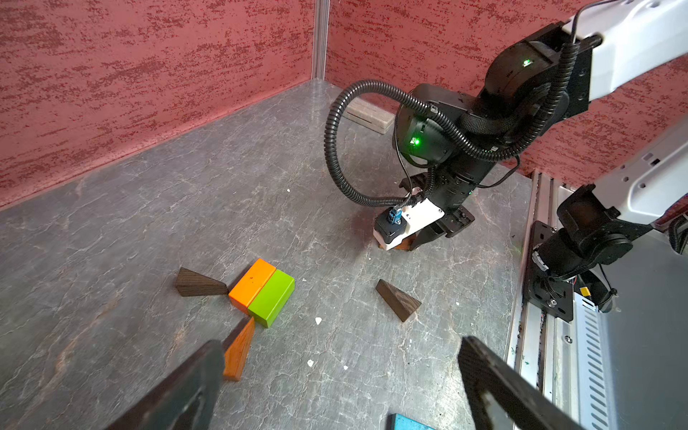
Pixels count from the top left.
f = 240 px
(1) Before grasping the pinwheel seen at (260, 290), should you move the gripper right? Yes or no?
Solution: no
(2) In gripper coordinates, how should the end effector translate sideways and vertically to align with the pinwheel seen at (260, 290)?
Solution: 10.5 centimeters left, 13.8 centimeters down
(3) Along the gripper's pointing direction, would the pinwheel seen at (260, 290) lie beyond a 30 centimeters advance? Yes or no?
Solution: no
